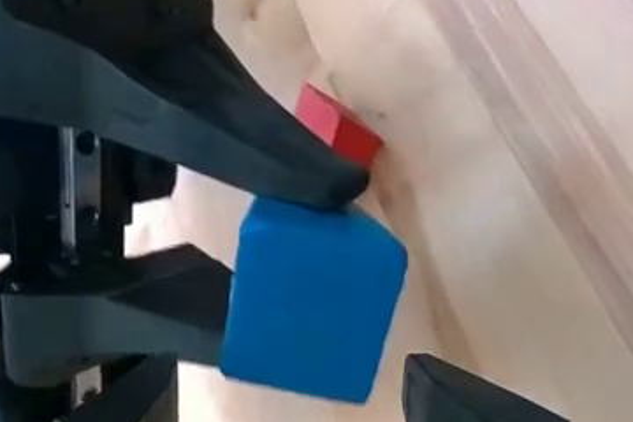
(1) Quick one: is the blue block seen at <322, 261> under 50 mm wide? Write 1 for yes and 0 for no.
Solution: 1
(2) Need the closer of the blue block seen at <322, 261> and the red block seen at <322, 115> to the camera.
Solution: The blue block
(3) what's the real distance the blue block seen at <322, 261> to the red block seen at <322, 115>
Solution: 0.134 m
